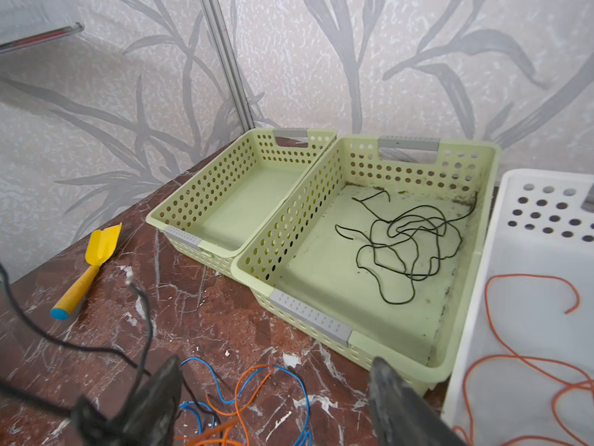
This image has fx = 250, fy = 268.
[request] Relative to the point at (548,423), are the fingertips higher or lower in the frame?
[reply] In the frame, the fingertips appear higher than the point at (548,423).
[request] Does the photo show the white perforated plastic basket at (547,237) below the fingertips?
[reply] No.
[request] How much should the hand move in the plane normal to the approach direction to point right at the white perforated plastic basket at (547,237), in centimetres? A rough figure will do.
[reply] You'd move 30 centimetres right and 5 centimetres down.
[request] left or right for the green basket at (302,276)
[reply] For the green basket at (302,276), it's right.
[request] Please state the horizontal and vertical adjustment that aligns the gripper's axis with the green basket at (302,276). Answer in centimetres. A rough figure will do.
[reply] Go 4 centimetres right and 12 centimetres down.
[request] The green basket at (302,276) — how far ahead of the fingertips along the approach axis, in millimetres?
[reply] Around 216 millimetres forward.
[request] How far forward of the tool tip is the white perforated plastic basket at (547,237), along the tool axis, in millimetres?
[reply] Roughly 182 millimetres ahead of the tips.
